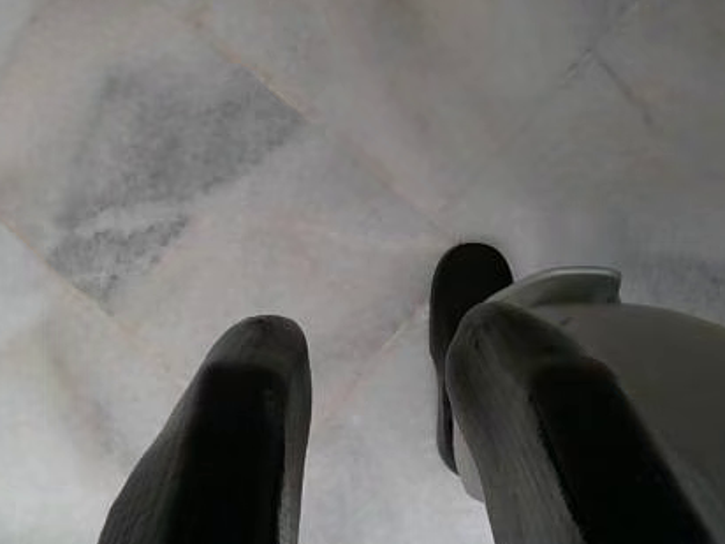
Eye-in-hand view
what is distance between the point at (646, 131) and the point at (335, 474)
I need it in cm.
I'd say 40.3 centimeters.
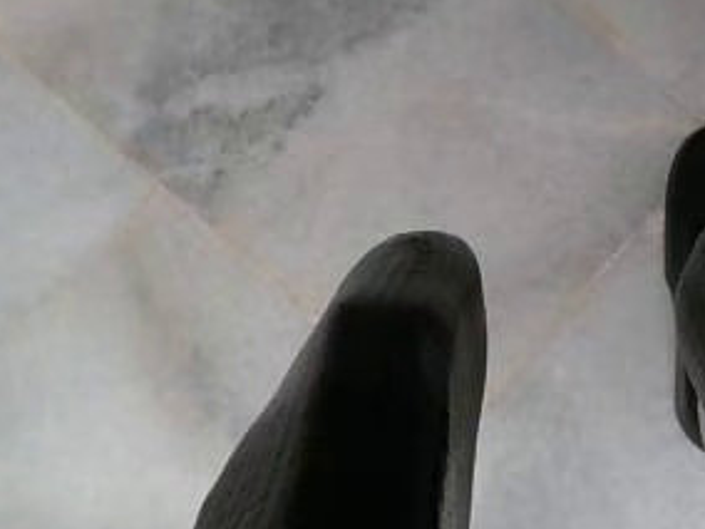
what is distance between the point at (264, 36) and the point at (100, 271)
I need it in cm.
I'd say 19.5 centimeters.
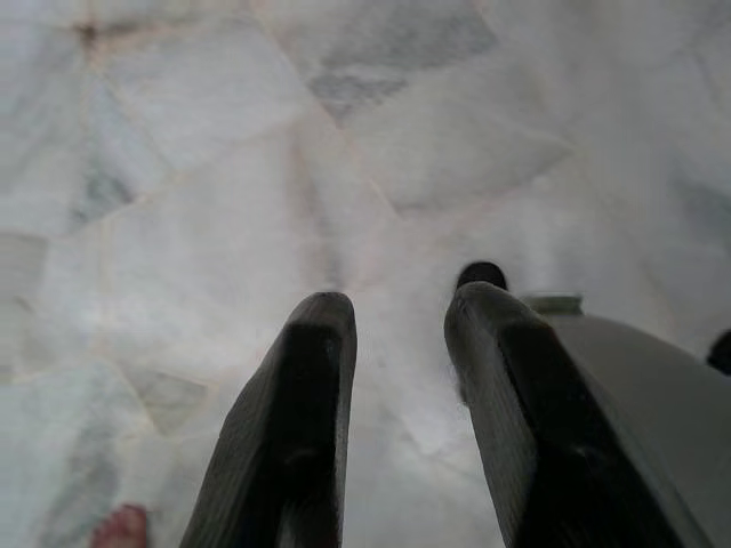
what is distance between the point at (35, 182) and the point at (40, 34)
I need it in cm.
I'd say 22.9 centimeters.
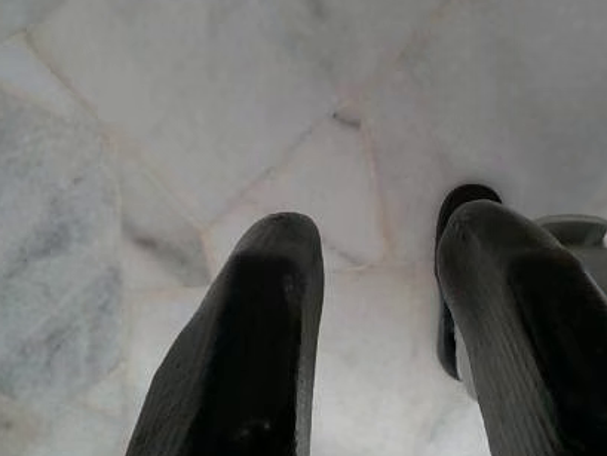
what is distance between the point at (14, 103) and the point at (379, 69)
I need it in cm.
I'd say 42.9 centimeters.
